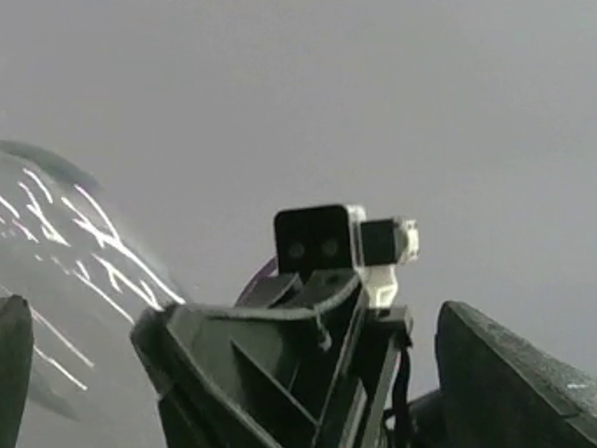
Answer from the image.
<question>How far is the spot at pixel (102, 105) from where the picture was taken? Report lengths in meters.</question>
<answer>0.713</answer>
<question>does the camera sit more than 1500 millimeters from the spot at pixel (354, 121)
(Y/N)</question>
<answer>N</answer>
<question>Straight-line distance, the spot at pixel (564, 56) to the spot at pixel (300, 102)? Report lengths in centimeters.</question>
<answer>24.1</answer>
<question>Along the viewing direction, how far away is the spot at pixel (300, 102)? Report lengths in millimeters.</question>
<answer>710</answer>
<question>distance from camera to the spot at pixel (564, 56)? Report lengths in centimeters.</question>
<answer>69.9</answer>
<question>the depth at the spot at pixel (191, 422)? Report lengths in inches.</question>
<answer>10.0</answer>
